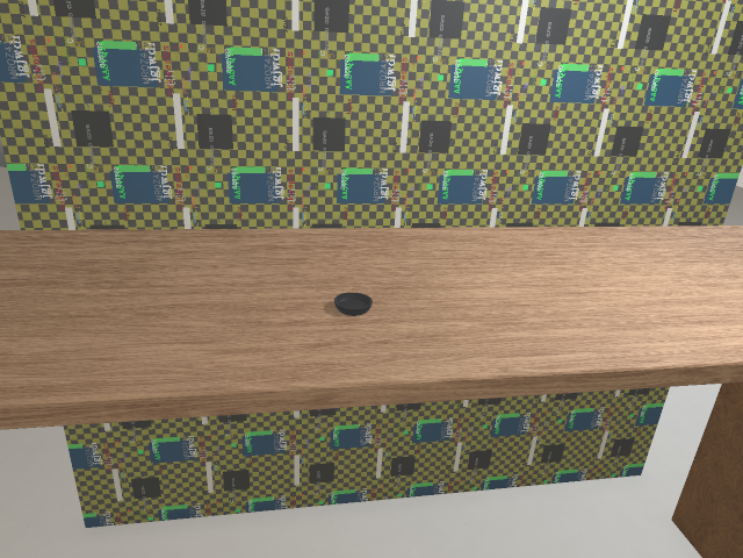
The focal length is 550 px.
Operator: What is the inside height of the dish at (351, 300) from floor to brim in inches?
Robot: 0.4 in
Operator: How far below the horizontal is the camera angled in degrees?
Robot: 24°
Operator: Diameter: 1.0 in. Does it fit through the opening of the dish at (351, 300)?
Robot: Yes
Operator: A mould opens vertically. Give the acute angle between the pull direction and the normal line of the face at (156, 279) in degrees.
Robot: 0°
